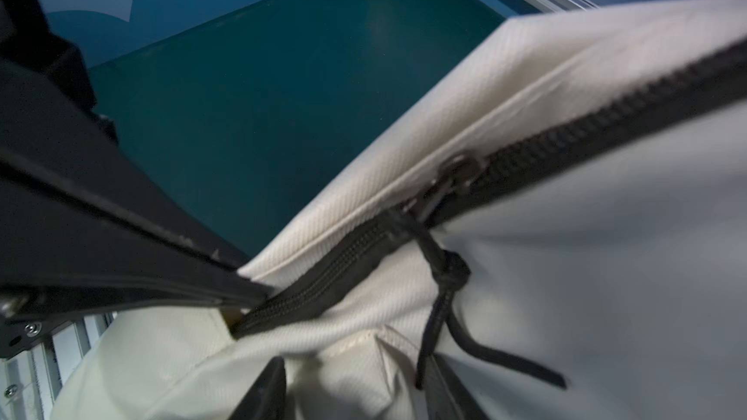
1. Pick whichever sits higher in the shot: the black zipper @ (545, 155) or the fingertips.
the black zipper @ (545, 155)
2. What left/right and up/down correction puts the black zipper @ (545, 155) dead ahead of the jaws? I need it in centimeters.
4.3 right, 7.0 up
